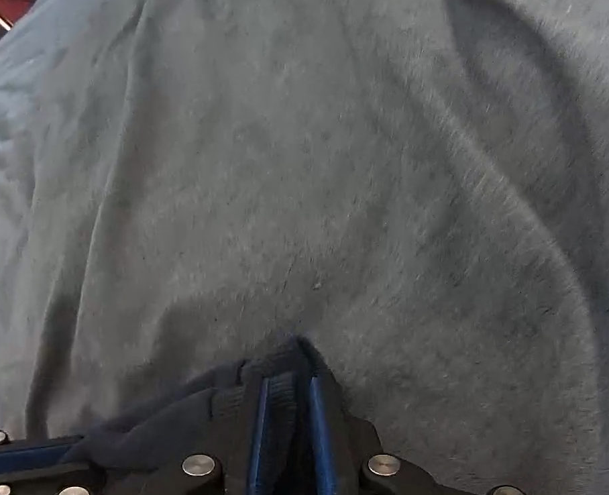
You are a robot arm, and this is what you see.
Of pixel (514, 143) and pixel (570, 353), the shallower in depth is pixel (570, 353).
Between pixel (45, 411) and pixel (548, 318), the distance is 9.8 inches.
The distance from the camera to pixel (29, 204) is 11.9 inches.
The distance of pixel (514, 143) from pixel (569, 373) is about 2.6 inches.
